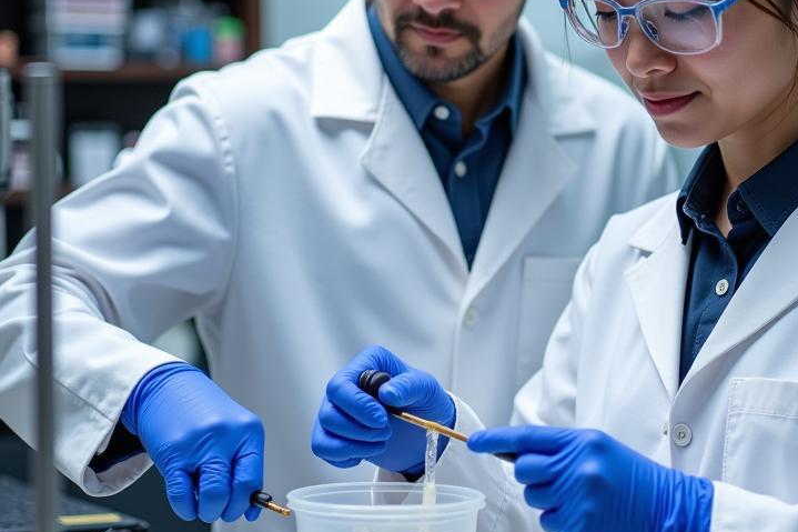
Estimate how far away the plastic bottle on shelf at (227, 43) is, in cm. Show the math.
Opposite edges: (224, 14), (224, 65)
True size ≈ 17.7 cm
Size in pixels = 65 − 14 = 51 px
Focal length ≈ 1540 px
Depth = focal length × true size / size in pixels = 1540 × 17.7 / 51 = 534.5 cm
